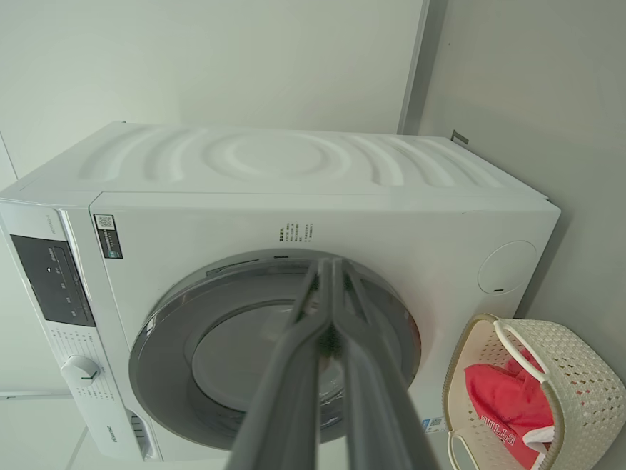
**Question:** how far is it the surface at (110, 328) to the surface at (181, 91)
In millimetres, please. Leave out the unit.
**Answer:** 630

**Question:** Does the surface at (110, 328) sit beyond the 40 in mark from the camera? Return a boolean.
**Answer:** false

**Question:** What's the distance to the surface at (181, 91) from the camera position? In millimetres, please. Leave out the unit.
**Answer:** 847

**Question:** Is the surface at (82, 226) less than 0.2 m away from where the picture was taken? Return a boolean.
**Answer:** false

